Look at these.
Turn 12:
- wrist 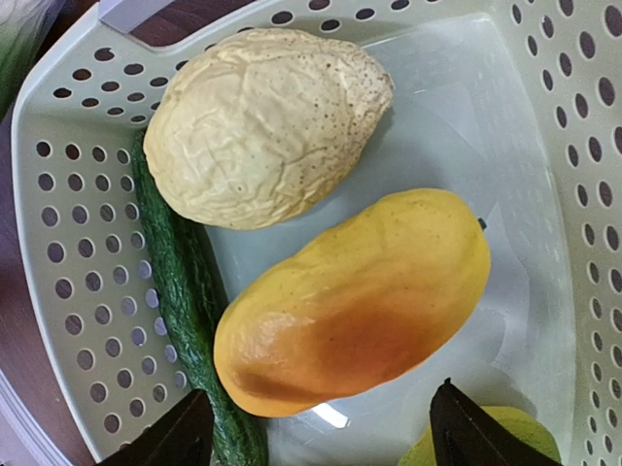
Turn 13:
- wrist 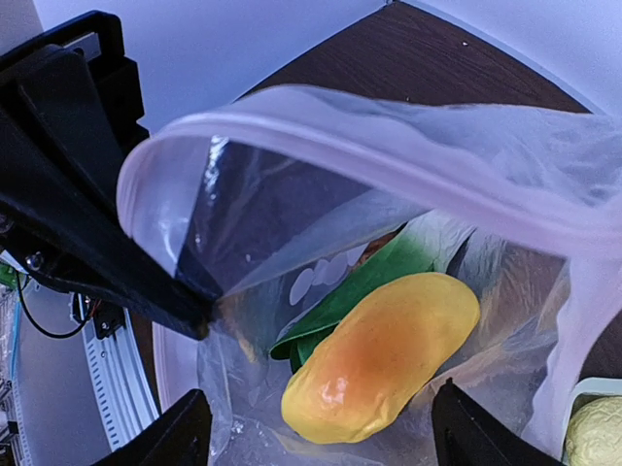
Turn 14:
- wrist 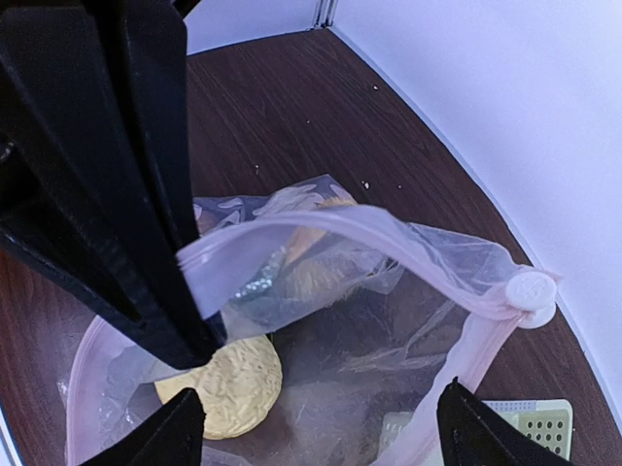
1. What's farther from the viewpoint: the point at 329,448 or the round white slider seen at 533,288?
the point at 329,448
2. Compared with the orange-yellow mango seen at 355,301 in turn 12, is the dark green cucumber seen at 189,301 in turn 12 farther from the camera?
yes
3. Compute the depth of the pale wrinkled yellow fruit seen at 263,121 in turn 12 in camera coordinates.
8.0 centimeters
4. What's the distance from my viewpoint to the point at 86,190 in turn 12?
12.2 centimeters
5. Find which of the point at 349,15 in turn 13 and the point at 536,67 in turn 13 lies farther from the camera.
the point at 349,15 in turn 13
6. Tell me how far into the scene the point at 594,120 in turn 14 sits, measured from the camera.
29.2 centimeters
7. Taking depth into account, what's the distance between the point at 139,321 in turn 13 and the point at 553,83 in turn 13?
68.6 centimeters
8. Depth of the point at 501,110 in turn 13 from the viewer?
35.9 centimeters
